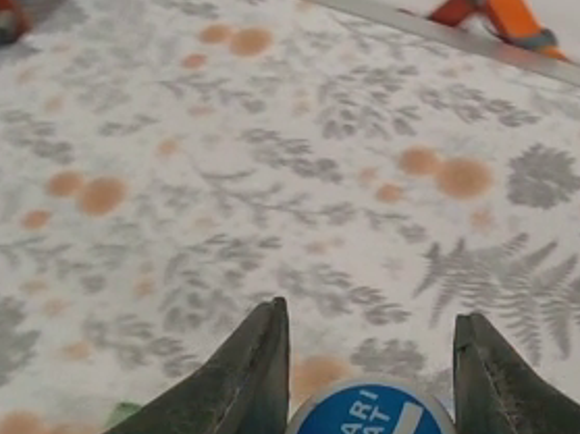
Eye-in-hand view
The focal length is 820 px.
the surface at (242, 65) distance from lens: 30 in
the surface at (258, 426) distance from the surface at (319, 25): 27 in
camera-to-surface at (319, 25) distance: 30 in
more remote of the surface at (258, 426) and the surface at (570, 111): the surface at (570, 111)
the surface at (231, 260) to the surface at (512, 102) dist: 10 in
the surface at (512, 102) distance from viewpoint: 26 in
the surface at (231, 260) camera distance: 24 in
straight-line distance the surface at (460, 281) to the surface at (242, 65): 12 in
